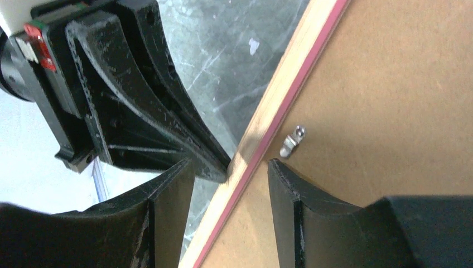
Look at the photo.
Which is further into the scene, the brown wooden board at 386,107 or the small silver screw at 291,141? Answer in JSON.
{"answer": "small silver screw"}
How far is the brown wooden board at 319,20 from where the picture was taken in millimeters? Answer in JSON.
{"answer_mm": 122}
